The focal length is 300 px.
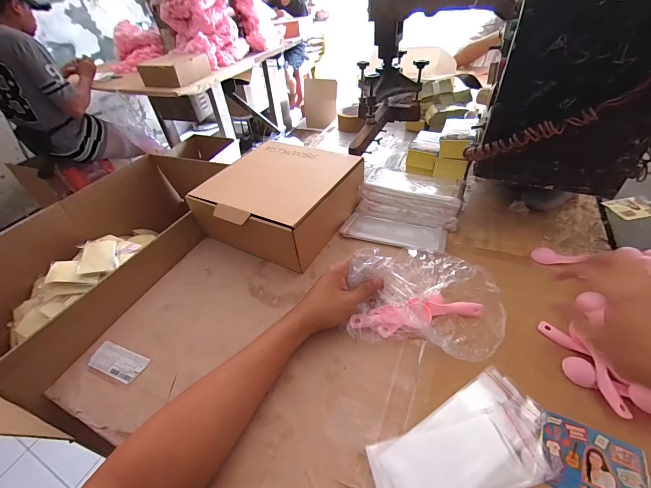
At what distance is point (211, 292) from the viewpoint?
0.529m

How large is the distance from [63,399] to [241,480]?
0.286m

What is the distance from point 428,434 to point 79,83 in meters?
2.310

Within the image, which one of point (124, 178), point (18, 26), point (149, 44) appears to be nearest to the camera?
point (124, 178)

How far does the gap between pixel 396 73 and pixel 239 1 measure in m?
1.953

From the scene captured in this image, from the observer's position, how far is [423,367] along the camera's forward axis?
1.299 ft

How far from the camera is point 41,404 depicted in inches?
17.05

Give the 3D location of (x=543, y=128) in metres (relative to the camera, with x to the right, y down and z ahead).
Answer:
(0.298, -0.158, 0.414)

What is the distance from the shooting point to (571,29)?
365 mm

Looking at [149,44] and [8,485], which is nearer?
[8,485]

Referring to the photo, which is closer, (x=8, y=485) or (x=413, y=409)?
(x=413, y=409)

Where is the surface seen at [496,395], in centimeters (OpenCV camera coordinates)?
(20.5, 18.2, 36.3)

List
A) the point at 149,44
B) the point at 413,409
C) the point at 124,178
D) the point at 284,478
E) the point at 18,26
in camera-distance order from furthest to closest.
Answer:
the point at 149,44 > the point at 18,26 > the point at 124,178 > the point at 413,409 > the point at 284,478

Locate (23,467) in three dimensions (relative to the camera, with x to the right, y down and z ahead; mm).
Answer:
(-1223, 909, 1228)

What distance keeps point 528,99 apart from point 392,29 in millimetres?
390

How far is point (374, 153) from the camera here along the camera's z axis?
87.6cm

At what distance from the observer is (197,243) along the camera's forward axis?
2.035 ft

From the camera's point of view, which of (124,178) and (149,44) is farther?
(149,44)

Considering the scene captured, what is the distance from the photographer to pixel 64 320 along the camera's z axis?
0.434 m

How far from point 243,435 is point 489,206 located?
0.616 m

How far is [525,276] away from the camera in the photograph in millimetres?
491

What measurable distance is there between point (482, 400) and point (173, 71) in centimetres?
184.7

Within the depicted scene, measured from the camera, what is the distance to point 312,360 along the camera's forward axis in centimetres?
41.3
